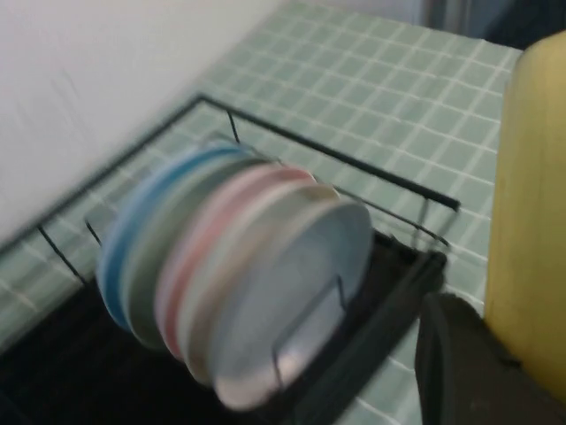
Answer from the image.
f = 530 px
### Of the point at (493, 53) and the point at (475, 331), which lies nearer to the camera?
The point at (475, 331).

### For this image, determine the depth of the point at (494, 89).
0.645 meters.

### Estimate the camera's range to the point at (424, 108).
0.648 meters.

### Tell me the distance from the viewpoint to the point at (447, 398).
0.072 meters.

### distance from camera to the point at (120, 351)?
0.515 meters.

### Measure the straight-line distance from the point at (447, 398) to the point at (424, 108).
0.617 meters.

